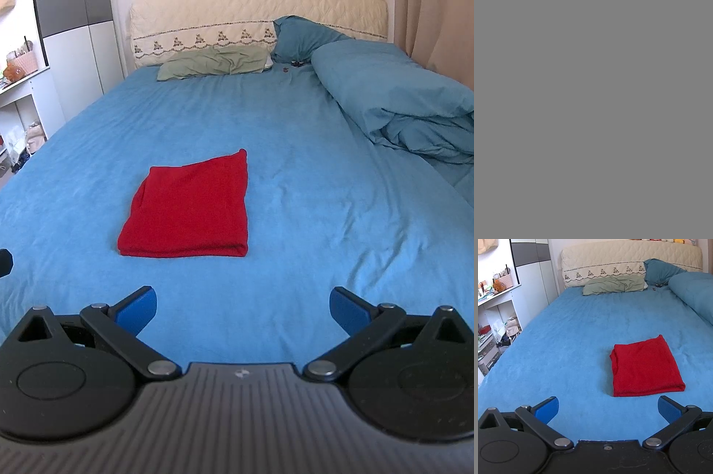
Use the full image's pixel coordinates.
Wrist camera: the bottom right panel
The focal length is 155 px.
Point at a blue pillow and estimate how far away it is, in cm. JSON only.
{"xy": [661, 270], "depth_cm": 142.3}
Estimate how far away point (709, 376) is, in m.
0.469
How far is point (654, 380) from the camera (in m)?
0.480
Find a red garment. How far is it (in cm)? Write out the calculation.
Pixel: (646, 367)
Edges: (611, 369), (676, 362)
Size in pixels = √((676 − 611)² + (369 − 362)²) = 65 px
Real size ≈ 23.3 cm
Distance = focal length × real size ÷ size in pixels = 155 × 23.3 ÷ 65 = 55.6 cm
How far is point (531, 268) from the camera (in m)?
1.113
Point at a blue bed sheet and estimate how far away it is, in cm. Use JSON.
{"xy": [572, 347], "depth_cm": 68.2}
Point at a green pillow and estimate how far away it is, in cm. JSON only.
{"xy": [614, 285], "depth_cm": 137.0}
